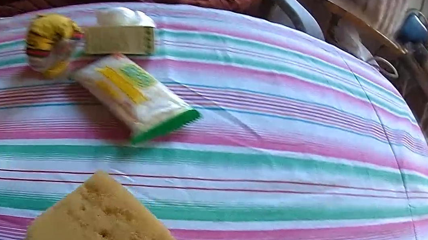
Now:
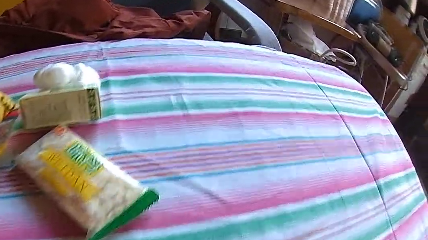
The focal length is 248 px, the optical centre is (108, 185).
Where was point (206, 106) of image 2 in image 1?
[248, 63]
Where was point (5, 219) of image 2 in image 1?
[56, 120]
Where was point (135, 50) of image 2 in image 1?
[188, 13]
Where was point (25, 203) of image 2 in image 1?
[77, 109]
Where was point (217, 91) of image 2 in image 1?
[259, 54]
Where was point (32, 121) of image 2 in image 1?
[93, 47]
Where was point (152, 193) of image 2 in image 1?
[195, 111]
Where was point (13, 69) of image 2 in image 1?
[74, 14]
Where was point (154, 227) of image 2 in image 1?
[192, 141]
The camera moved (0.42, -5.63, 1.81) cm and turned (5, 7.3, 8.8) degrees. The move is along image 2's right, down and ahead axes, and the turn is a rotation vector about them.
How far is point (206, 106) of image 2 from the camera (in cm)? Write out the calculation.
Same point in image 1: (248, 63)
Lens distortion: too large to triangulate
Depth ≈ 23.5 cm
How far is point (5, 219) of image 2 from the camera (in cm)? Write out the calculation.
Same point in image 1: (56, 120)
Lens distortion: too large to triangulate
Depth ≈ 18.5 cm
